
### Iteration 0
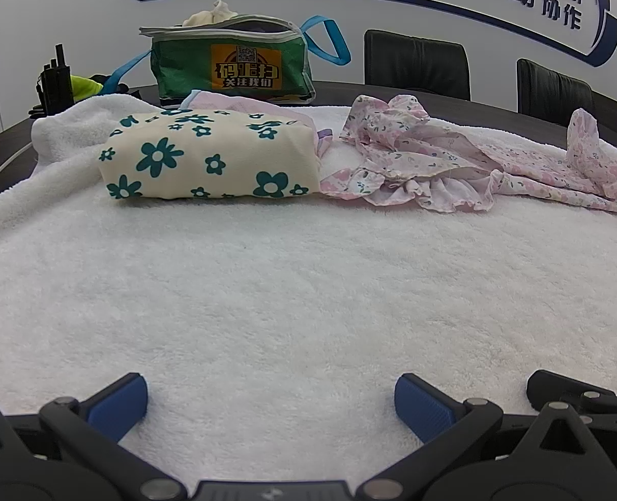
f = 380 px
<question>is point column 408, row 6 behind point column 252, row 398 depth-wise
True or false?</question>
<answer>true</answer>
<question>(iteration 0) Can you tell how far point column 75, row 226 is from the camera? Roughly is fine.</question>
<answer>245 mm</answer>

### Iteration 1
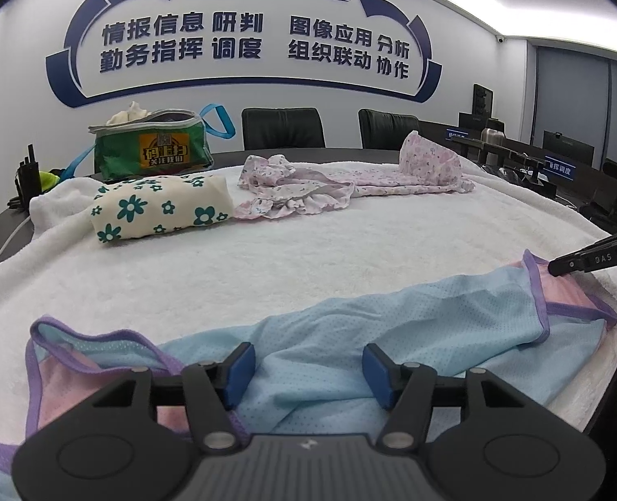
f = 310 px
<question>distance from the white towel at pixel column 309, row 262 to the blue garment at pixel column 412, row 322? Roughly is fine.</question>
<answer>124 mm</answer>
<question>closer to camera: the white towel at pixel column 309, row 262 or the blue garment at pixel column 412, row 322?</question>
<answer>the blue garment</answer>
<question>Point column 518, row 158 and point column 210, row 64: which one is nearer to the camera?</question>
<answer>point column 518, row 158</answer>
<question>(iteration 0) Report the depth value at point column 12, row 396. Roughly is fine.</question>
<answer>122 mm</answer>

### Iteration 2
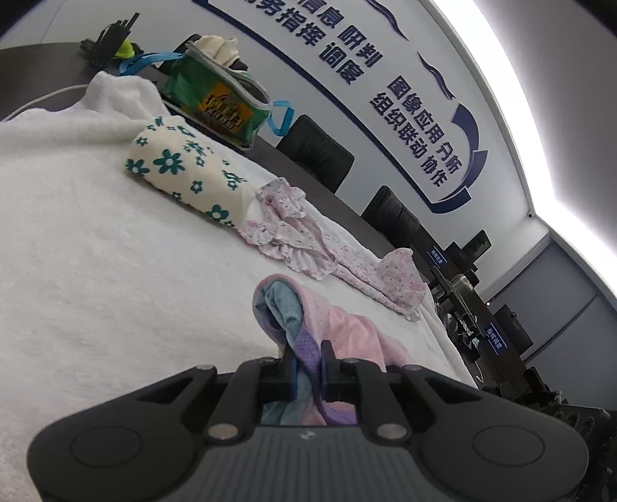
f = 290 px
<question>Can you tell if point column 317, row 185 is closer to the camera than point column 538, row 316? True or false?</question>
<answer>true</answer>
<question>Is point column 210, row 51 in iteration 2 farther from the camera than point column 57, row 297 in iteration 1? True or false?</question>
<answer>true</answer>
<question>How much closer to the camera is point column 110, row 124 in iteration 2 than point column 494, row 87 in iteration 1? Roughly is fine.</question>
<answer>2976 mm</answer>
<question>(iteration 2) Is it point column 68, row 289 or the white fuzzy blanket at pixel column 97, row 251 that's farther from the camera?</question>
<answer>the white fuzzy blanket at pixel column 97, row 251</answer>
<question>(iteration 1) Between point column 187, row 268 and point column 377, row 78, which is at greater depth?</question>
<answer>point column 377, row 78</answer>
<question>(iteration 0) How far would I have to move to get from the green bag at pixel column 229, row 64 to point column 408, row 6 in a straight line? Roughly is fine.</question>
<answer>2168 mm</answer>
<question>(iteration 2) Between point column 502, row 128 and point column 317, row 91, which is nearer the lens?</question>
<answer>point column 317, row 91</answer>
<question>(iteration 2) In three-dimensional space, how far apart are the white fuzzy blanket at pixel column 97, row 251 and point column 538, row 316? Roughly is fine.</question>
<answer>4531 mm</answer>
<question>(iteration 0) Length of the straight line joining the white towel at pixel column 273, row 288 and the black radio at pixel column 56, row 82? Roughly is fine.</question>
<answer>646 mm</answer>
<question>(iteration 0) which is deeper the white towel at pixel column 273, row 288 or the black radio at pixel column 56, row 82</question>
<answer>the black radio</answer>
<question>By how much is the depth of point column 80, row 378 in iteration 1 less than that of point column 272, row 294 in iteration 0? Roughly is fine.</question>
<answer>82 mm</answer>
